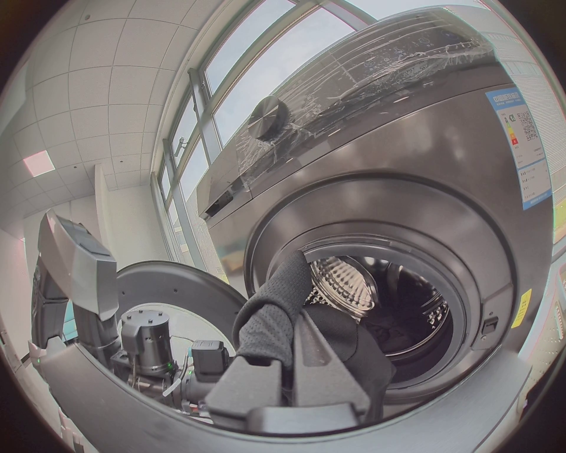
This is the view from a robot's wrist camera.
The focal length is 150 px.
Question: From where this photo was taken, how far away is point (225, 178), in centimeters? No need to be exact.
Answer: approximately 25cm

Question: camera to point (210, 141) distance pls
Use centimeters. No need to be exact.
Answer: approximately 125cm

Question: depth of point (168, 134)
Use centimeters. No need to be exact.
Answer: approximately 210cm

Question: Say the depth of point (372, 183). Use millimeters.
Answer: approximately 131mm

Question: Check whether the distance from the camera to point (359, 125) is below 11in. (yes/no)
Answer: yes

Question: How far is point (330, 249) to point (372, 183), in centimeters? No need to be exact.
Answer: approximately 9cm

